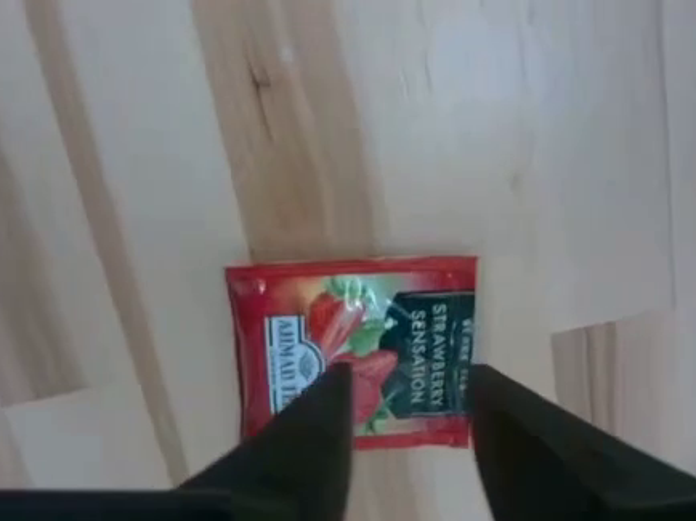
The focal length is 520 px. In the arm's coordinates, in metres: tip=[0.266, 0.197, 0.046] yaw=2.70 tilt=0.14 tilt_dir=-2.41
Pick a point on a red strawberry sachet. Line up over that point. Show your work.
Red strawberry sachet: pixel (376, 315)
Where the gripper would land: (387, 313)
Gap right in the image: about -0.003 m
Gap up in the image: about 0.000 m
Image right, in the arm's axes = (cos(yaw), sin(yaw)) = (cos(2.70), sin(2.70)) = (-0.904, 0.427)
Image up, in the arm's axes = (-sin(yaw), cos(yaw)) = (-0.427, -0.904)
Move = gap right * image right + gap up * image up = -0.003 * (-0.904, 0.427) + 0.000 * (-0.427, -0.904) = (0.003, -0.001) m
New position = tip + move = (0.266, 0.197) + (0.003, -0.001) = (0.269, 0.196) m
Distance to move = sqrt(0.003^2 + (-0.001)^2) = 0.003 m
Already lined up (within 0.02 m)? 0.003 < 0.02, so yes
